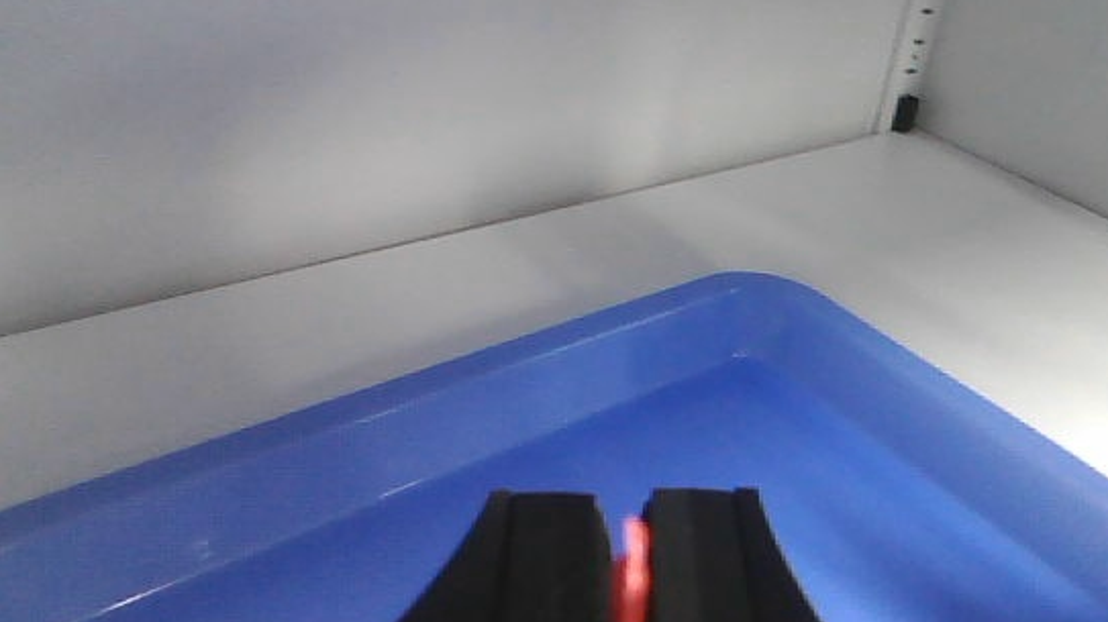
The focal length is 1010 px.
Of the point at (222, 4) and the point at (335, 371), the point at (222, 4) is higher.
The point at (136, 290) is 0 millimetres above the tabletop.
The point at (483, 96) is 65 millimetres above the tabletop.
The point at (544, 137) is 37 millimetres above the tabletop.
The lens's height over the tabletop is 251 millimetres.
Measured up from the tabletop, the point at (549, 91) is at 63 millimetres.
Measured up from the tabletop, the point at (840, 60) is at 54 millimetres.
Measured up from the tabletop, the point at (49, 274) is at 18 millimetres.
